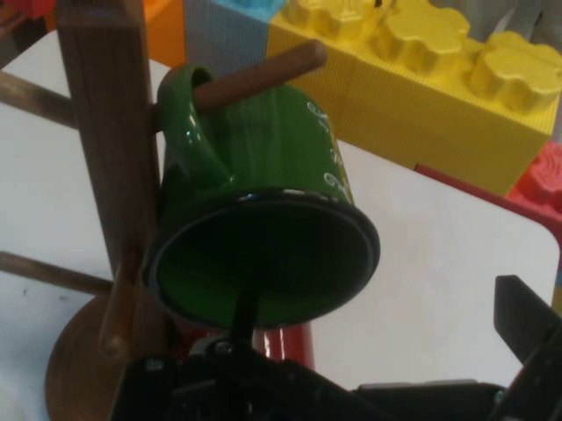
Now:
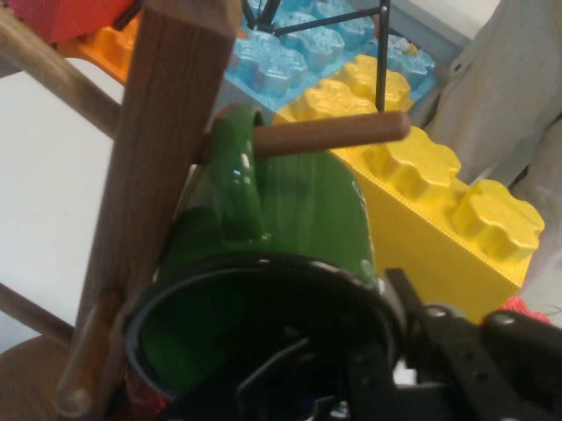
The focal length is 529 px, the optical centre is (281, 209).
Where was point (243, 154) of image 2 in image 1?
[190, 115]
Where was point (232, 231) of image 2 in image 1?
[199, 183]
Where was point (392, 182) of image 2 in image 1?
[402, 63]
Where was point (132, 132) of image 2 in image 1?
[89, 124]
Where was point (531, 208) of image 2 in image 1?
[550, 49]
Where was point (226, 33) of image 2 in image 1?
[130, 26]
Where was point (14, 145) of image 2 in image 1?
[30, 130]
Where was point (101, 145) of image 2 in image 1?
hidden
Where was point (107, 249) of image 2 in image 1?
[111, 219]
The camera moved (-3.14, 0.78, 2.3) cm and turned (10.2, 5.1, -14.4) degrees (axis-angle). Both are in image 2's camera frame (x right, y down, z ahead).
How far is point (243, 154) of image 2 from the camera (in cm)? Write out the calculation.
In image 1: (190, 115)
Lens distortion: small
Without the rotation = (190, 115) rotated by (-10.2, -5.1, 14.4) degrees = (158, 183)
Shift in x = 158 - 243 = -85 px
Pixels from centre = 158 - 281 = -123 px
Depth = (focal length * move right - pixels from centre * move ahead) / shift = (529 * (-3.14) - (-123) * 2.3) / (-85) = (-1661.06 - (-282.9)) / (-85) = -1378.16 / (-85) = 16.2 cm
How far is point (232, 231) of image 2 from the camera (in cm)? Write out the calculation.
In image 1: (199, 183)
Lens distortion: small
Without the rotation = (199, 183) rotated by (-10.2, -5.1, 14.4) degrees = (147, 251)
Shift in x = 147 - 232 = -85 px
Pixels from centre = 147 - 281 = -134 px
Depth = (focal length * move right - pixels from centre * move ahead) / shift = (529 * (-3.14) - (-134) * 2.3) / (-85) = (-1661.06 - (-308.2)) / (-85) = -1352.86 / (-85) = 15.9 cm
